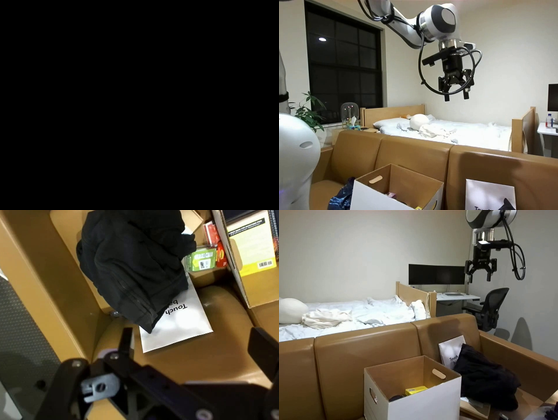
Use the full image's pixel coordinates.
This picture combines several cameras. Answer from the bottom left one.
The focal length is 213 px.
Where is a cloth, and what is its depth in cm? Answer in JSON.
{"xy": [137, 262], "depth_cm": 63.9}
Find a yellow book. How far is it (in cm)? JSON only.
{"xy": [253, 245], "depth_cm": 72.3}
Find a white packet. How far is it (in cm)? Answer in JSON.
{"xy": [177, 326], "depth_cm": 69.6}
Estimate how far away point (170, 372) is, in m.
0.593
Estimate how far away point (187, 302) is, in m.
0.740
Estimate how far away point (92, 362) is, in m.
0.763
